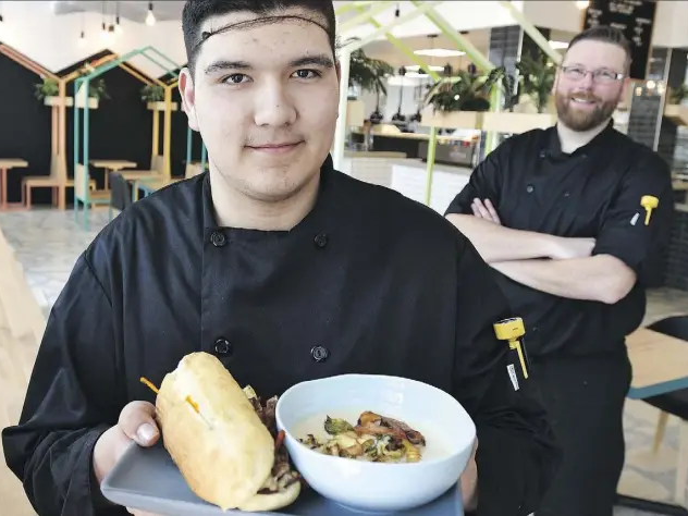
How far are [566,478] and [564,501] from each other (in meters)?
0.08

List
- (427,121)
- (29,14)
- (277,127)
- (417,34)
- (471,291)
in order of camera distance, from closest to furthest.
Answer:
1. (277,127)
2. (471,291)
3. (427,121)
4. (417,34)
5. (29,14)

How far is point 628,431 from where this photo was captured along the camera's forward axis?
161 inches

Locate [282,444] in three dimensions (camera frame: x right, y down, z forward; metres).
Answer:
(-0.07, 0.22, 0.85)

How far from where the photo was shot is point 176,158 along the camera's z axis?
39.8ft

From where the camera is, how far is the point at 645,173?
7.41 feet

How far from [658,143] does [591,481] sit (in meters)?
6.46

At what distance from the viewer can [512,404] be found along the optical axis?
3.83 ft

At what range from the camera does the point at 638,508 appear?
3.23 meters

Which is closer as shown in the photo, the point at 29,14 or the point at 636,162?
the point at 636,162

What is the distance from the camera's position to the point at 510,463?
1.08m

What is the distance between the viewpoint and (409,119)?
9.49 m

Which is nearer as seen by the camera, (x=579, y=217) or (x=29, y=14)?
(x=579, y=217)

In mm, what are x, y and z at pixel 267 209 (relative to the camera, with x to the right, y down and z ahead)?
(-121, -77, 1123)

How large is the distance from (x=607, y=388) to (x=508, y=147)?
0.90m

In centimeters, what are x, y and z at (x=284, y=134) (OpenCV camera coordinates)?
(-8, -18, 101)

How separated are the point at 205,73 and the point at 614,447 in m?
2.03

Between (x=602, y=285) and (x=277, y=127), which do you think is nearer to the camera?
(x=277, y=127)

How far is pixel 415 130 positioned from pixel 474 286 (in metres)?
8.76

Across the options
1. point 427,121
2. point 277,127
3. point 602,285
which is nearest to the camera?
point 277,127

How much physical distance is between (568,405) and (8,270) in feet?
7.40

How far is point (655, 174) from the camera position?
226 cm

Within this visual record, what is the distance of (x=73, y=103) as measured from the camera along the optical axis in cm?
1106
